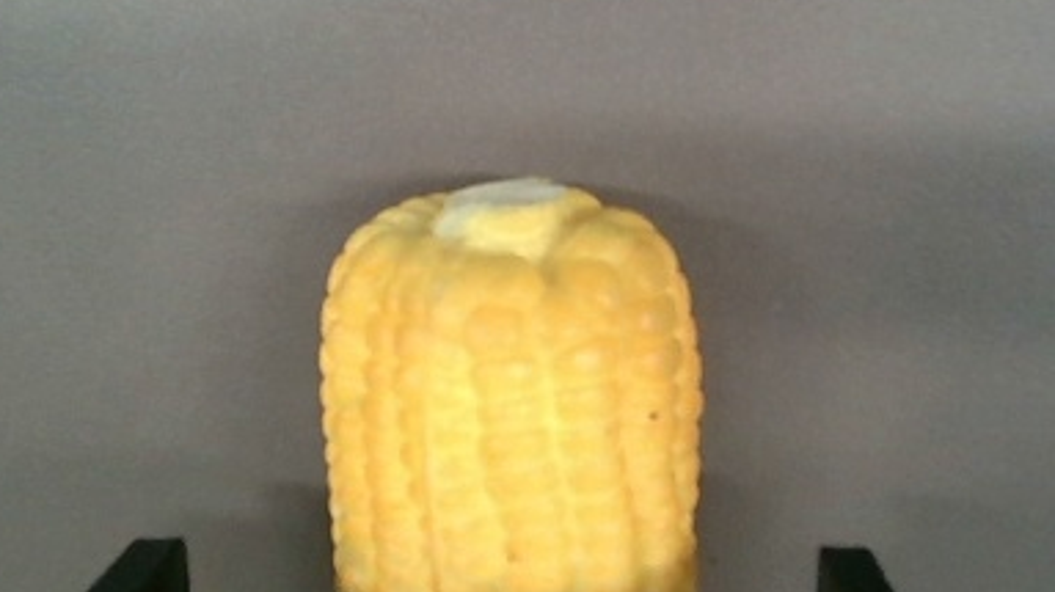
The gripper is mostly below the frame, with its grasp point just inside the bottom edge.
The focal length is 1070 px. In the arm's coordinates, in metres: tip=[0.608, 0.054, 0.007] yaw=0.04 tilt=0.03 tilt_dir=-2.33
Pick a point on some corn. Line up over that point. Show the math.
Corn: pixel (513, 508)
Where the gripper would land: (512, 571)
Gap right in the image: about 0.004 m
Gap up in the image: about 0.026 m
Image right, in the arm's axes = (cos(yaw), sin(yaw)) = (cos(0.04), sin(0.04)) = (0.999, 0.040)
Image up, in the arm's axes = (-sin(yaw), cos(yaw)) = (-0.040, 0.999)
Move = gap right * image right + gap up * image up = 0.004 * (0.999, 0.040) + 0.026 * (-0.040, 0.999) = (0.003, 0.026) m
Target = tip + move = (0.608, 0.054) + (0.003, 0.026) = (0.611, 0.080) m
Length of the move = sqrt(0.003^2 + 0.026^2) = 0.026 m
Lined up already (within 0.02 m)? 0.026 >= 0.02, so no
